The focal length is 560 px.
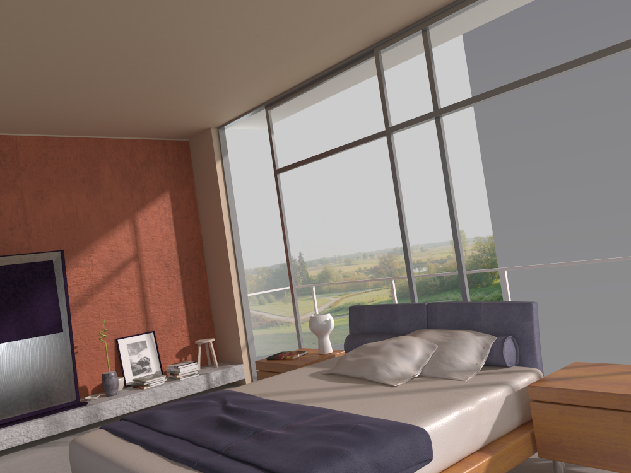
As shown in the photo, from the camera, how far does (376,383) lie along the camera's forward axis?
352 centimetres

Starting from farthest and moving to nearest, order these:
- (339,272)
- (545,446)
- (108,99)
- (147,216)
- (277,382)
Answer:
1. (339,272)
2. (147,216)
3. (108,99)
4. (277,382)
5. (545,446)

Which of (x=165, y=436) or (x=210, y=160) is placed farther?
(x=210, y=160)

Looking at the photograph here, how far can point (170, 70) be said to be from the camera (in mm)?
4766

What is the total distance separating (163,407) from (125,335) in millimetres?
3090

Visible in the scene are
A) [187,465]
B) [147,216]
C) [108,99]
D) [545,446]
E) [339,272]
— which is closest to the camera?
[187,465]

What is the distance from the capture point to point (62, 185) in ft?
20.3

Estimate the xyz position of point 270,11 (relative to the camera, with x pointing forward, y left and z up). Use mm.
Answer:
(3930, 316, 1577)

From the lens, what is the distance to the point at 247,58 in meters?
4.74

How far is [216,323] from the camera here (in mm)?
7110

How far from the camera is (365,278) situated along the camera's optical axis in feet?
77.6

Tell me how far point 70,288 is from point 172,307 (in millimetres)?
1217

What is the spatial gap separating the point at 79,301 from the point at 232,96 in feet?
9.16

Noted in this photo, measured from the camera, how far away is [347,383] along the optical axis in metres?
3.62

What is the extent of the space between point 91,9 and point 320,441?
2.95 m

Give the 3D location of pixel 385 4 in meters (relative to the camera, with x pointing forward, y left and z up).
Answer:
(4.07, -0.51, 1.69)

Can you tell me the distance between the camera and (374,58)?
5.21 metres

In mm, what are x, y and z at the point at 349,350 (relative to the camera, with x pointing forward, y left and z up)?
(4451, -274, -907)

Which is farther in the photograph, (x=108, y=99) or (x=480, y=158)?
(x=480, y=158)

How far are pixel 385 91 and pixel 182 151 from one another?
3311 millimetres

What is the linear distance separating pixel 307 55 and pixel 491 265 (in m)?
20.5

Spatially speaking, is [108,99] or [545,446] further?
[108,99]

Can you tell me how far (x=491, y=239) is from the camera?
23.8 m
